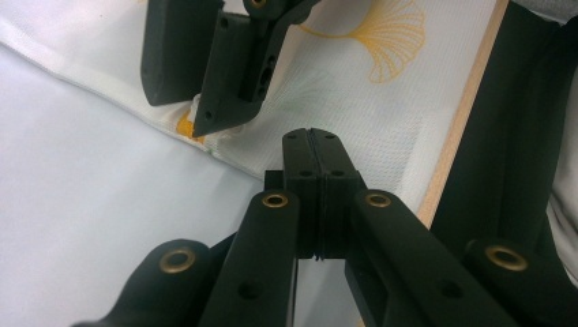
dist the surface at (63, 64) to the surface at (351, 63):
5.3 in
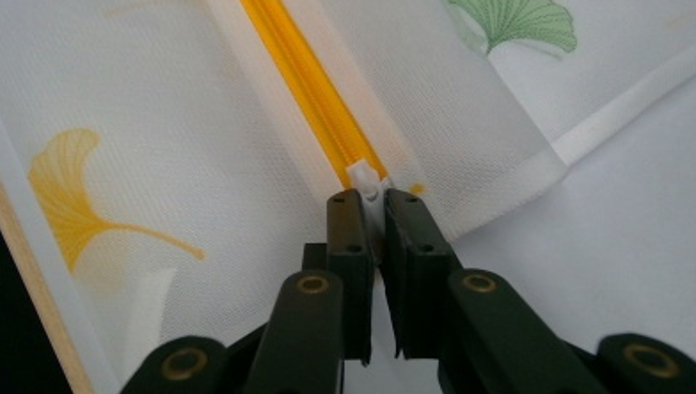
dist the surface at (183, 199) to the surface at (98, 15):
3.3 in
